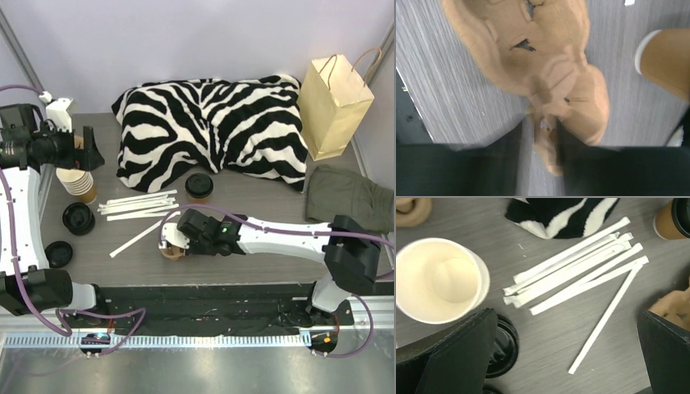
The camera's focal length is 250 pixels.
Operator: Relative to the TCP, is the black lid at [689, 212] off to the right?
Robot: Yes
Operator: find the forward offset of the black lid at [689, 212] from the fingertips along the gripper's pointing direction
Robot: Approximately 23.9 cm
